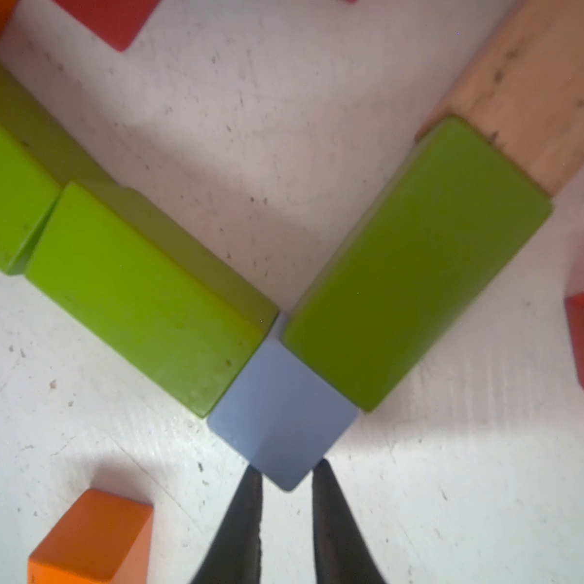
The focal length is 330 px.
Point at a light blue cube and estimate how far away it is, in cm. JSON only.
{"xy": [281, 410], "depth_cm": 8.5}
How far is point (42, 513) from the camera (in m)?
0.14
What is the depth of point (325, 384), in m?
0.08
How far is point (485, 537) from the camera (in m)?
0.12
